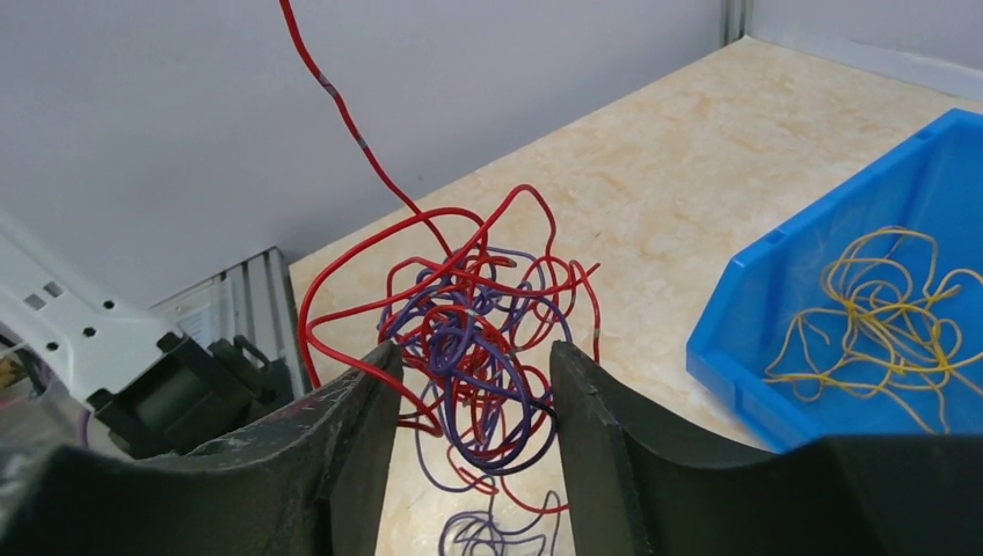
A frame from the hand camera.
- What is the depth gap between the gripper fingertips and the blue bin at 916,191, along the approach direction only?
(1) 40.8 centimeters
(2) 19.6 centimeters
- (2)
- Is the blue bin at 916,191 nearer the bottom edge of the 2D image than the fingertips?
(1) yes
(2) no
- (2)
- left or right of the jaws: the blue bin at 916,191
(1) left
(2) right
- (2)
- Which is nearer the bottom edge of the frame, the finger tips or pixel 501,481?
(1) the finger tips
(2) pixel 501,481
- (2)
